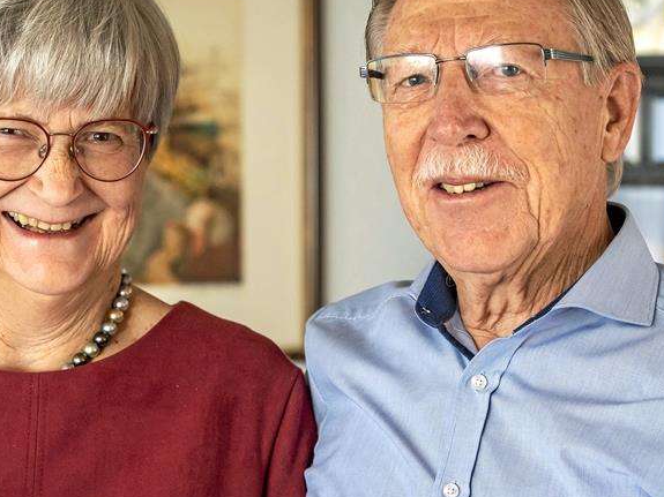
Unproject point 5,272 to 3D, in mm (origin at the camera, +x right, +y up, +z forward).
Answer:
(-371, -28, 1480)

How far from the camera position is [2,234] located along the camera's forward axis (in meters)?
1.47

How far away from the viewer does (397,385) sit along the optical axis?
56.7 inches

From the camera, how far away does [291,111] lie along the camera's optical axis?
317cm

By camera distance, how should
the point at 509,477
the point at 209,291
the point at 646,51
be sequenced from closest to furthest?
the point at 509,477 < the point at 646,51 < the point at 209,291

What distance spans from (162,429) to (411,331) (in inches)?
11.9

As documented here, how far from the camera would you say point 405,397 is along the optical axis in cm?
142

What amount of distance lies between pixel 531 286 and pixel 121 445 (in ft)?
1.60

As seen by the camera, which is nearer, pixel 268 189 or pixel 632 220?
pixel 632 220

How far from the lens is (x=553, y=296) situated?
146 centimetres

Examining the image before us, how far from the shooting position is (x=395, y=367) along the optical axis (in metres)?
1.48

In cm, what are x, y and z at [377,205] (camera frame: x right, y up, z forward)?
(11, 10, 322)

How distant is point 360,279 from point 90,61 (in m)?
1.85

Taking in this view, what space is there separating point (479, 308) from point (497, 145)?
190 mm

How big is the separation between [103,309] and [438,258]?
0.41 m

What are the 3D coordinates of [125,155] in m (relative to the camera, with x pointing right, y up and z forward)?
(-0.24, 0.11, 1.49)

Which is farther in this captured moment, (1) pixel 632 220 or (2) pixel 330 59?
(2) pixel 330 59

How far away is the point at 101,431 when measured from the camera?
1467mm

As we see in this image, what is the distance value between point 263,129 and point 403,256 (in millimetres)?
459

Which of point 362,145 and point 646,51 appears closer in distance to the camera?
point 646,51

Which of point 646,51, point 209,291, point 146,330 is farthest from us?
point 209,291

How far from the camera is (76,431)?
1.46 metres

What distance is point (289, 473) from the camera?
151 cm
